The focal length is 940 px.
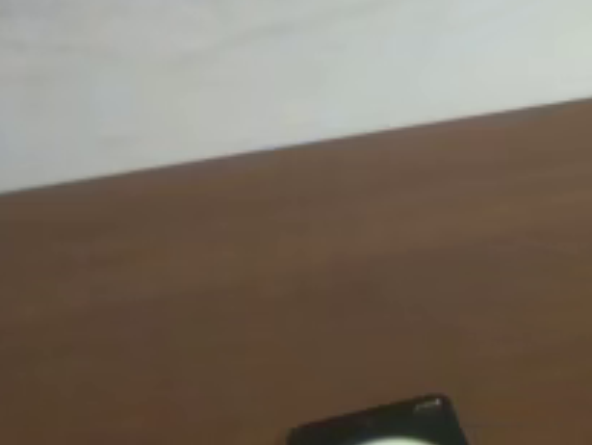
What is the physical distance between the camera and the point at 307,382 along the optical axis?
17.18 inches

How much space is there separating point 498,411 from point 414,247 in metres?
0.140

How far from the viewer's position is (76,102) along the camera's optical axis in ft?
2.037

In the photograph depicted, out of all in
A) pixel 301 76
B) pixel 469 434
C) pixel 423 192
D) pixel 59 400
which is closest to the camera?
pixel 469 434

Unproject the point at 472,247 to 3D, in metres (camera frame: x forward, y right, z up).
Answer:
(0.511, 0.098, -0.014)

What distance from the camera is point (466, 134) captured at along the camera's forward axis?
2.063 feet

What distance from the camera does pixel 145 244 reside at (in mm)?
562

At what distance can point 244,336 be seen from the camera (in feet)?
1.556

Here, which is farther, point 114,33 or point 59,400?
point 114,33

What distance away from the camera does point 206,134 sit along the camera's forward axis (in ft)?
2.102

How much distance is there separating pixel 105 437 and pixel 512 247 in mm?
228

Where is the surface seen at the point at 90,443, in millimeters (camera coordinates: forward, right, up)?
(424, -85, -95)

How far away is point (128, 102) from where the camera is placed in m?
0.624

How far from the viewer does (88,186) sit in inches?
24.89

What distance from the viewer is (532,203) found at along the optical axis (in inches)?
21.28

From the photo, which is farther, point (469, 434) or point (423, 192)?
point (423, 192)

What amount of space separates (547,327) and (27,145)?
0.359m

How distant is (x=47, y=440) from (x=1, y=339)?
90 millimetres

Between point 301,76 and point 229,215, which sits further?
point 301,76

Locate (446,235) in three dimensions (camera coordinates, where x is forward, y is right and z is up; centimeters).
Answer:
(52.6, 8.6, -0.7)

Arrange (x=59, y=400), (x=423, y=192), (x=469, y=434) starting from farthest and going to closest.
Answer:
(x=423, y=192) → (x=59, y=400) → (x=469, y=434)

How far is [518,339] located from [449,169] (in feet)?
0.585

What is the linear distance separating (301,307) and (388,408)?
97 millimetres
